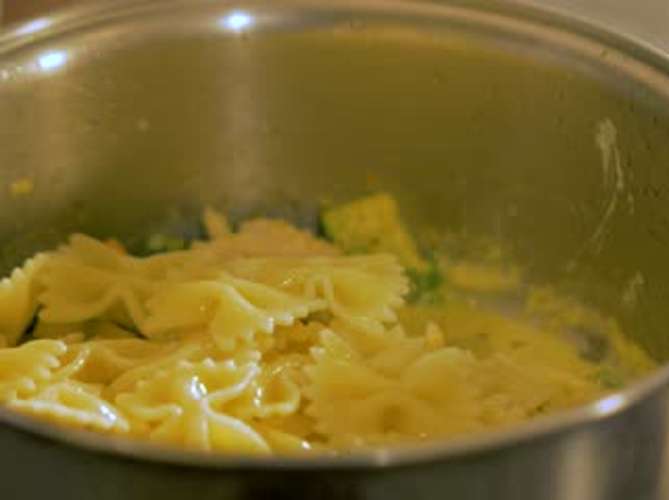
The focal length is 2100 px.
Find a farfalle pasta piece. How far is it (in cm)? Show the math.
Location: (224, 309)
Opposite edges: (149, 311), (321, 305)
Apparent size = √((321 − 149)² + (311 − 305)²) = 172 px
Actual size ≈ 3.9 cm
Depth = focal length × actual size / apparent size = 2100 × 3.9 / 172 = 47.6 cm
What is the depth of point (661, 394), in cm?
35.4
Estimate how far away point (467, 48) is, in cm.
49.4
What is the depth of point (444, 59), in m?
0.498
